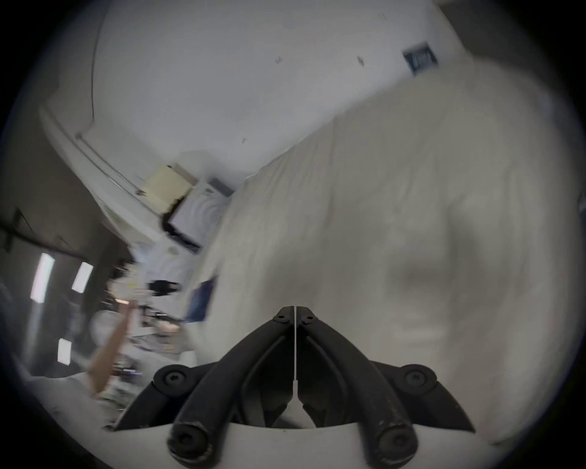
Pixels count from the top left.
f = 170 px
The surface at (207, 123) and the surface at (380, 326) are 155.8 centimetres apart.
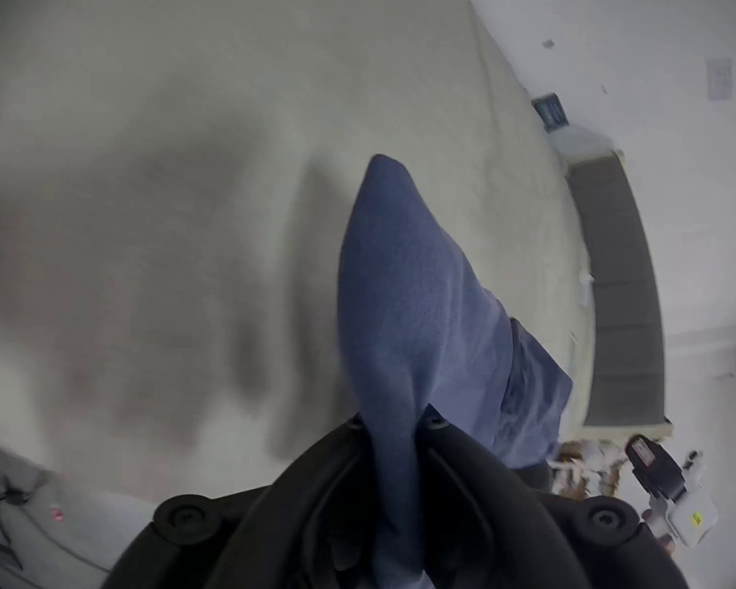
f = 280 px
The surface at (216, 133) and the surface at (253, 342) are 10.6 centimetres apart.
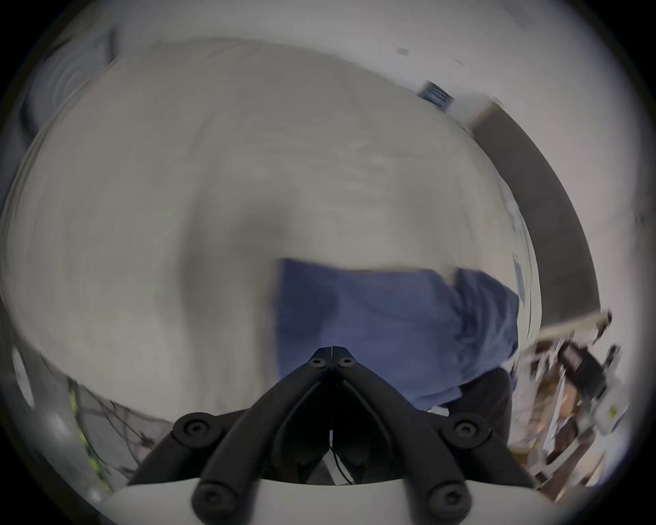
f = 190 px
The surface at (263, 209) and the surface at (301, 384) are 15.4 centimetres apart.
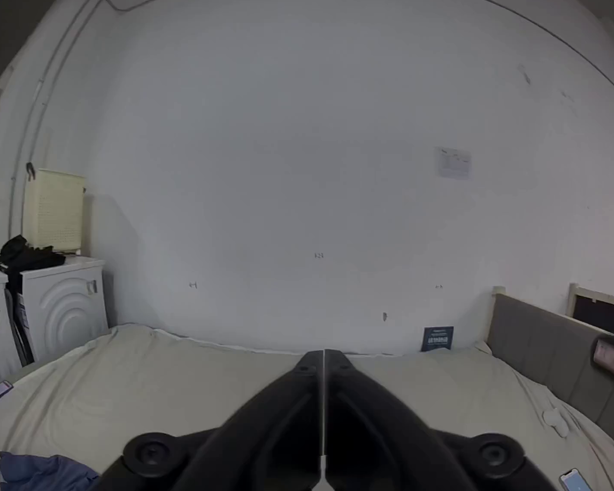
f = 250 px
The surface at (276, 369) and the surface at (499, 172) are 150.3 centimetres apart.
